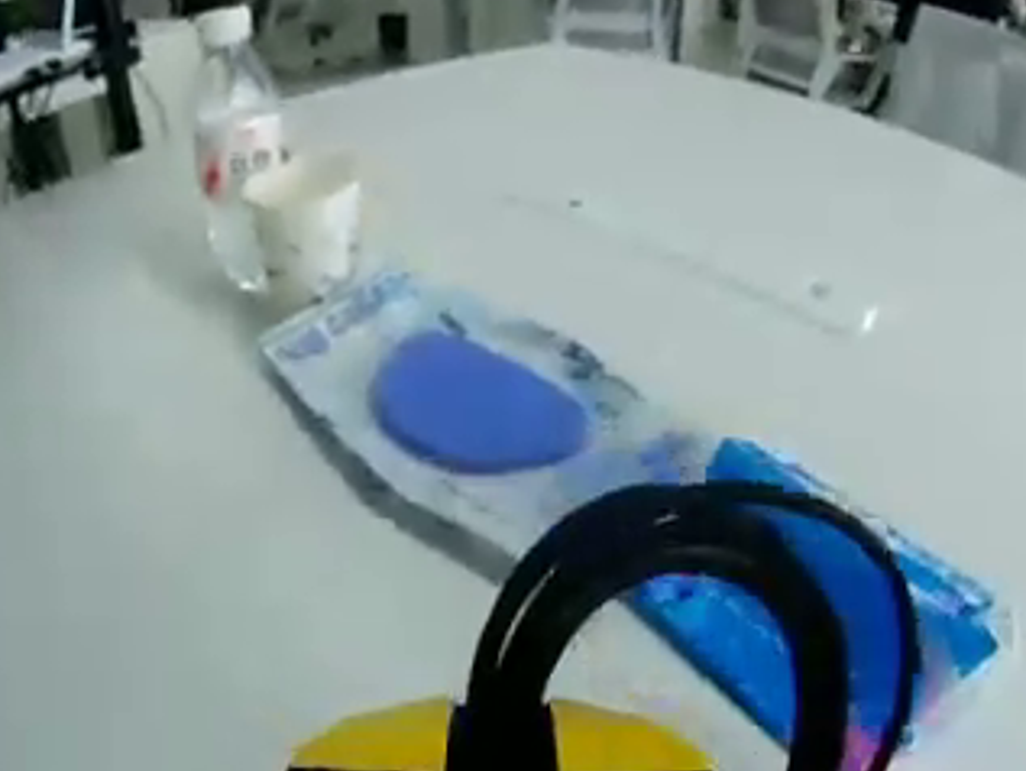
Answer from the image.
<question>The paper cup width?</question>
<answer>~5.4 centimeters</answer>
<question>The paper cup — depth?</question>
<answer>~34.3 centimeters</answer>
